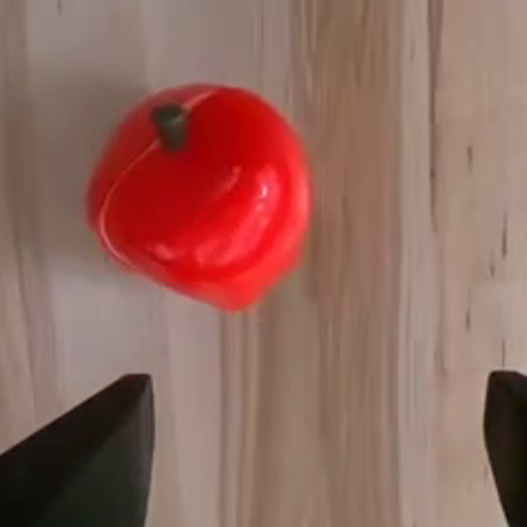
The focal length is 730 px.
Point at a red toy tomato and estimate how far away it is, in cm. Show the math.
Pixel: (197, 199)
Opposite edges: (110, 140), (303, 236)
Apparent size = sqrt((303 - 110)^2 + (236 - 140)^2) = 216 px
Real size: about 5.7 cm
Depth = focal length * real size / apparent size = 730 * 5.7 / 216 = 19.3 cm
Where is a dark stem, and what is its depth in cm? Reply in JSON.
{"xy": [167, 115], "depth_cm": 17.2}
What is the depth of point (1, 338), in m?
0.23
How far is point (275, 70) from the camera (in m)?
0.23
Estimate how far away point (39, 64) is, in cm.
21.5
